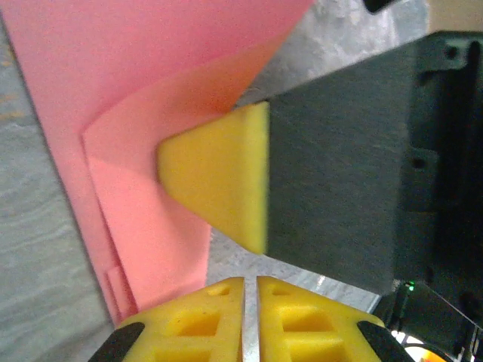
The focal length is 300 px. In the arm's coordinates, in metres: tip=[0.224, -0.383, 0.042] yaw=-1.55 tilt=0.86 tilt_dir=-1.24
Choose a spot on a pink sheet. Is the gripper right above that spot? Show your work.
Pink sheet: pixel (89, 53)
Spot straight below the gripper: (196, 264)
Error right in the image ≈ -0.031 m
Error up in the image ≈ 0.070 m
Image right, in the arm's axes = (cos(yaw), sin(yaw)) = (cos(-1.55), sin(-1.55)) = (0.021, -1.000)
Image up, in the arm's axes = (-sin(yaw), cos(yaw)) = (1.000, 0.021)
Move = error right × image right + error up × image up = -0.031 × (0.021, -1.000) + 0.070 × (1.000, 0.021) = (0.069, 0.032) m
Target = tip + move = (0.224, -0.383) + (0.069, 0.032) = (0.293, -0.351) m
Distance to move = √(0.069² + 0.032²) = 0.076 m
Lined up (within 0.02 m)? 0.076 ≥ 0.02, so no
